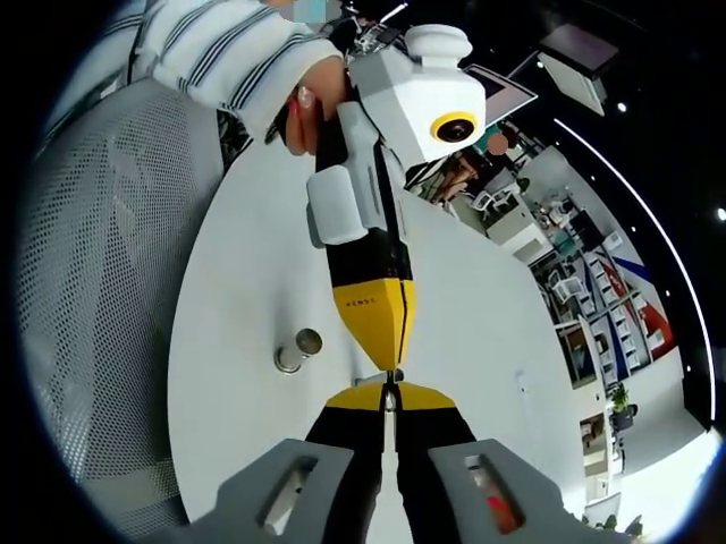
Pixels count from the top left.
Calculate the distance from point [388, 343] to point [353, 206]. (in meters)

~0.059 meters

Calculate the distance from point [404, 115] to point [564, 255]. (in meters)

~4.366 meters

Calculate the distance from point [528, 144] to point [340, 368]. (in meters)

~6.215 meters

